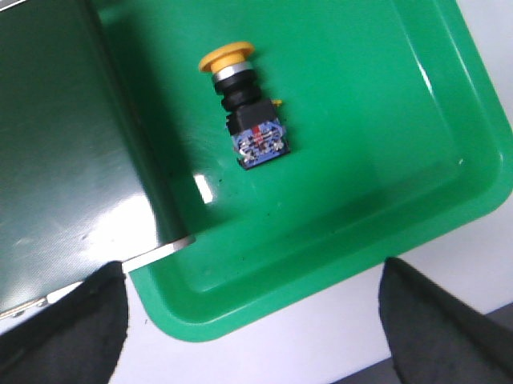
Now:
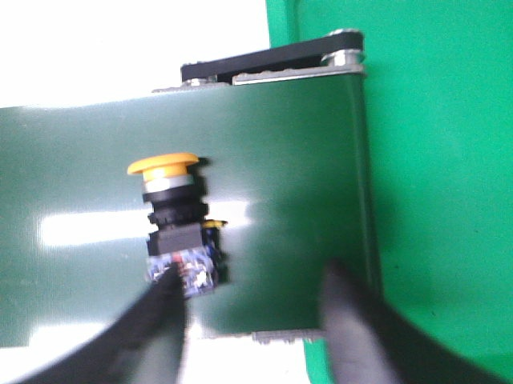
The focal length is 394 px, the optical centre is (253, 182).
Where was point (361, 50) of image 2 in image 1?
out of view
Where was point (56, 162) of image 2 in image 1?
out of view
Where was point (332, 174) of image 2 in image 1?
[80, 106]
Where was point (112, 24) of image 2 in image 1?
out of view
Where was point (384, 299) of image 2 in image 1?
on the gripper
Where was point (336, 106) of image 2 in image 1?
[61, 33]
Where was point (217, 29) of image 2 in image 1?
out of view
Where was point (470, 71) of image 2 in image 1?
out of view
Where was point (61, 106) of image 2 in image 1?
out of view
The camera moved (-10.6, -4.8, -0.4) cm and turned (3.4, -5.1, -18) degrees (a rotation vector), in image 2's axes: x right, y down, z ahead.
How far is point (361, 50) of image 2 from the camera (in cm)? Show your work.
Match in image 1: out of view, so can't triangulate
Depth ≈ 23.9 cm
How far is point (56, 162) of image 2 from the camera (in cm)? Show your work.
Match in image 1: out of view, so can't triangulate
Depth ≈ 24.1 cm
